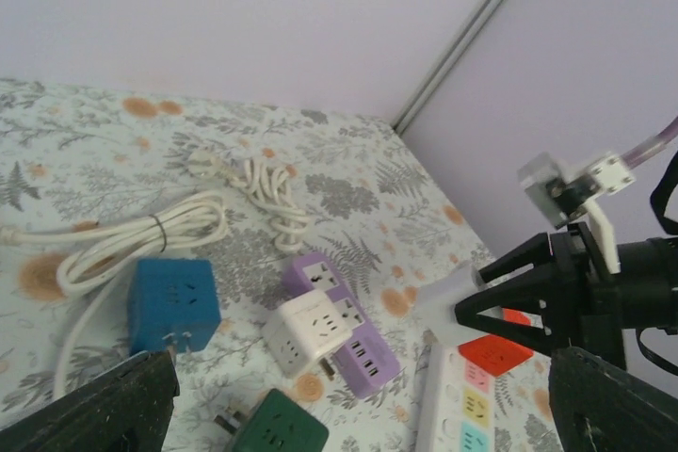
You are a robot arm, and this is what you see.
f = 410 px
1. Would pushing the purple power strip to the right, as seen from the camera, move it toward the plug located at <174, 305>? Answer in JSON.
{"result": "no"}
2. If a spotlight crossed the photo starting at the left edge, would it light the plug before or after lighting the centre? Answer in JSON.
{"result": "before"}
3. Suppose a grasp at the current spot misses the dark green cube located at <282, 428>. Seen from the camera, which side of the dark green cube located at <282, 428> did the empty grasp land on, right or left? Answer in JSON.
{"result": "right"}
